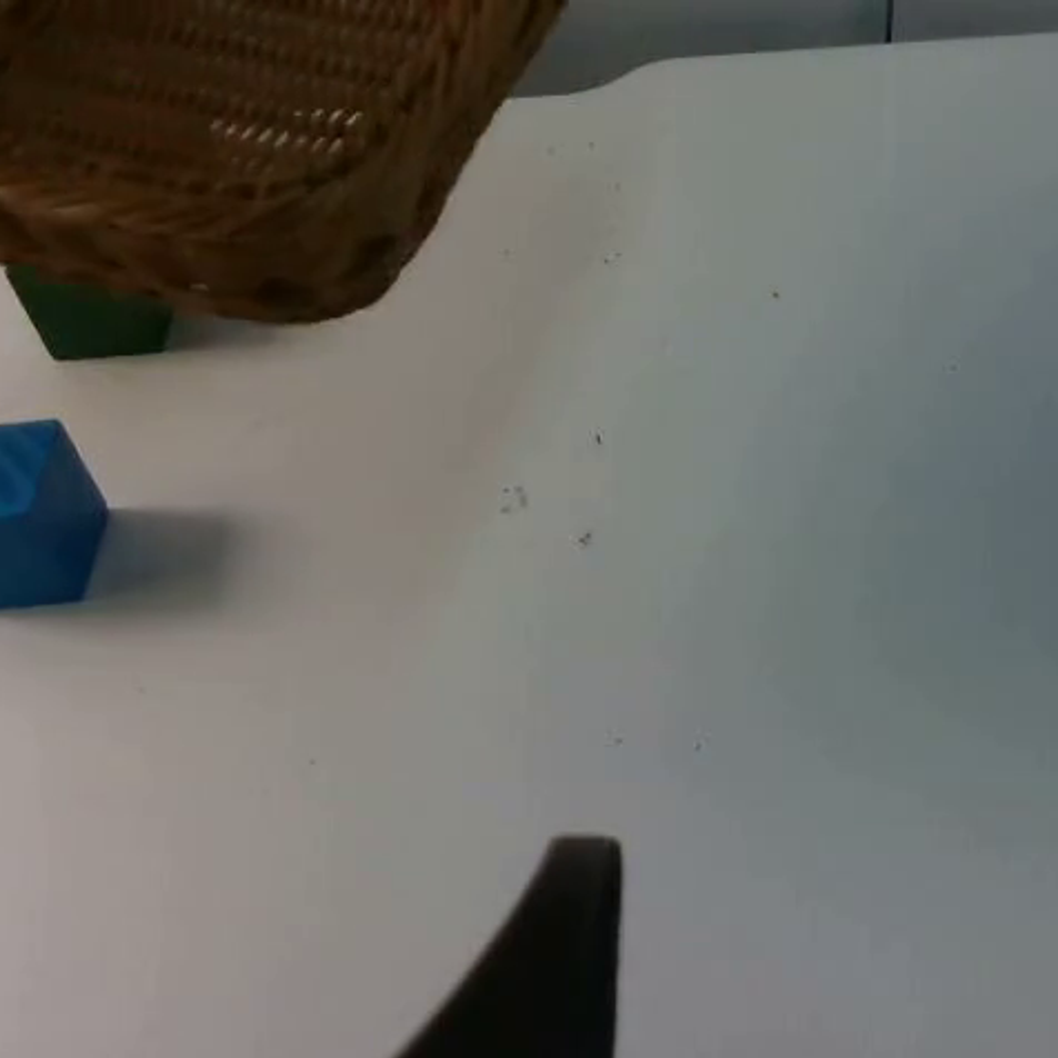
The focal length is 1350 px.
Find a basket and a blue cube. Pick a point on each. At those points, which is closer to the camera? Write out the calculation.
Basket: pixel (234, 134), depth ≈ 38.1 cm
Blue cube: pixel (30, 512), depth ≈ 48.7 cm
Comparison: 38.1 < 48.7
Answer: basket
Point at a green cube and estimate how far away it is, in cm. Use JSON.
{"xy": [87, 323], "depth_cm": 60.3}
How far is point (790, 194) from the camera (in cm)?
66.3
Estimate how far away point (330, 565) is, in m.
0.526
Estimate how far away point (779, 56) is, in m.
0.746
